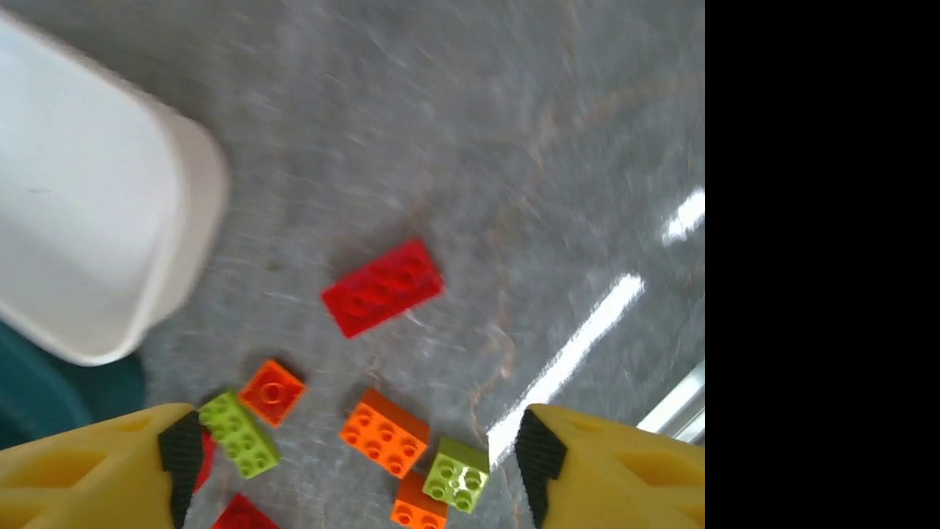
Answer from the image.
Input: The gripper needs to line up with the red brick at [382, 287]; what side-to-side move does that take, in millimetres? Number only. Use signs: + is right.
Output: 14
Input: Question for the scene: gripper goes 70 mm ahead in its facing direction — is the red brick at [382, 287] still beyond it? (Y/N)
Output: Y
